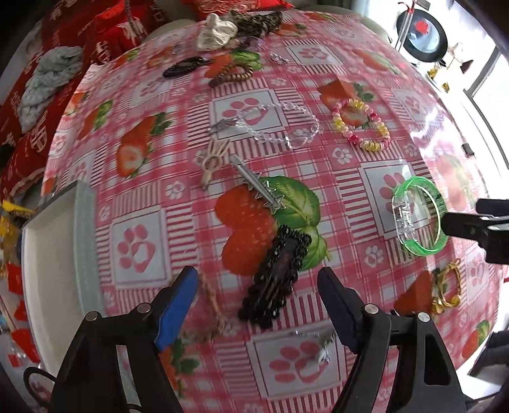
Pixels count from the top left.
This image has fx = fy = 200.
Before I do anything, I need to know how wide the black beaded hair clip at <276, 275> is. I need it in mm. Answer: Approximately 28 mm.
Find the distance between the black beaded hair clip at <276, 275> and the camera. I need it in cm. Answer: Approximately 13.5 cm.
